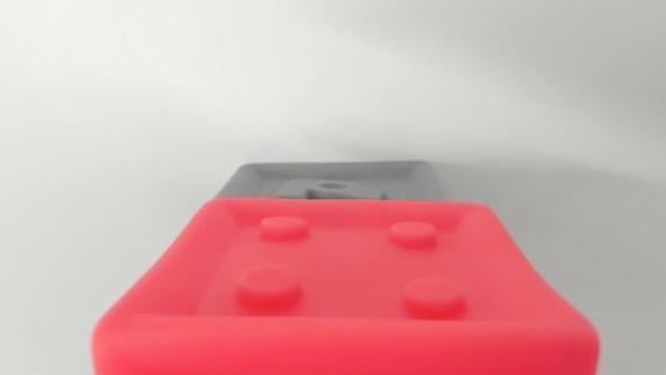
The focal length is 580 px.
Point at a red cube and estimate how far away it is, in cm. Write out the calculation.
Location: (318, 344)
Edges: (94, 345), (597, 345)
Apparent span = 597 - 94 = 503 px
Physical span ~ 5.6 cm
Distance from the camera = focal length * physical span / apparent span = 580 * 5.6 / 503 = 6.5 cm
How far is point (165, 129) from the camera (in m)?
0.164
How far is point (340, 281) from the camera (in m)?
0.077
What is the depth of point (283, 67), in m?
0.159
